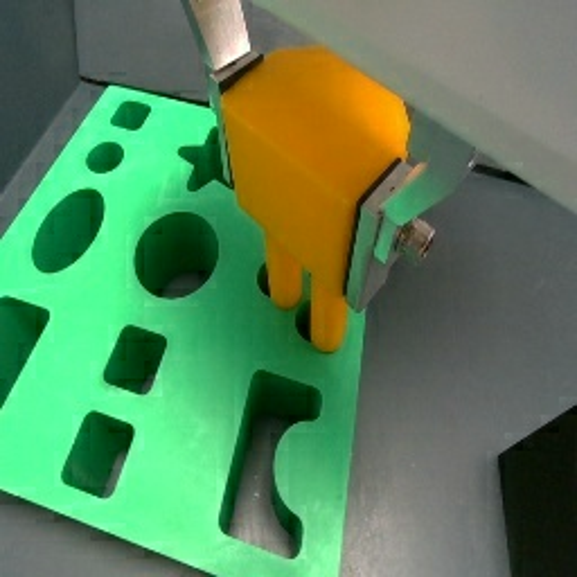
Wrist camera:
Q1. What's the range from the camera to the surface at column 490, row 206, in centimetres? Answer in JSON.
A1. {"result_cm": 32.1}

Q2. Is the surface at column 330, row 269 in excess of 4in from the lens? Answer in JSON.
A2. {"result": true}

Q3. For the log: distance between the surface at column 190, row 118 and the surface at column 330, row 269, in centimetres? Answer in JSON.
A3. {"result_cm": 19.4}

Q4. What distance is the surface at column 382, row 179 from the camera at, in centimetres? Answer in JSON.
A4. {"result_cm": 11.3}

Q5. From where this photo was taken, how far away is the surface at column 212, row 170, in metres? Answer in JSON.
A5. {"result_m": 0.284}

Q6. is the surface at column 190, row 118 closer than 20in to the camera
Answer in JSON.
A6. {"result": true}

